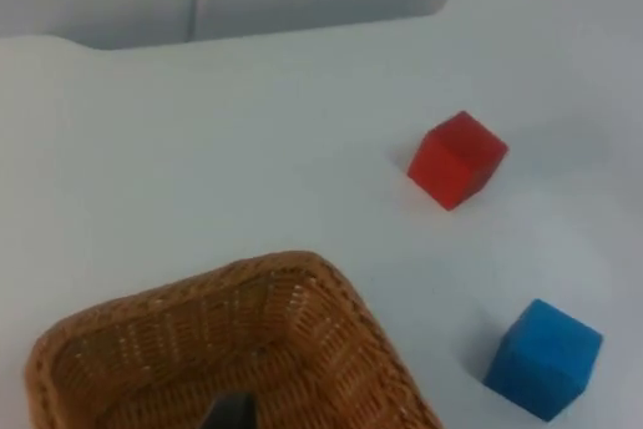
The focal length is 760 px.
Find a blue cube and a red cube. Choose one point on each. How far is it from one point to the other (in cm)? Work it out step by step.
Blue cube: pixel (542, 364), depth ≈ 48.1 cm
Red cube: pixel (460, 152), depth ≈ 58.5 cm
Gap across the image ≈ 14.6 cm
Depth gap = 58.5 - 48.1 = 10.4 cm
Total distance = √(gap across the image² + depth gap²) = √(14.6² + 10.4²) = 17.9 cm
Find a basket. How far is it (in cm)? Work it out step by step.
Position in the image: (125, 379)
Opposite edges: (26, 384), (414, 384)
Size in the image = 414 - 26 = 388 px
Real size ≈ 20.9 cm
Distance from the camera = focal length × real size / size in the image = 760 × 20.9 / 388 = 40.9 cm
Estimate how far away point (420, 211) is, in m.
0.606
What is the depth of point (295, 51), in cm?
69.9
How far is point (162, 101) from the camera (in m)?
0.624
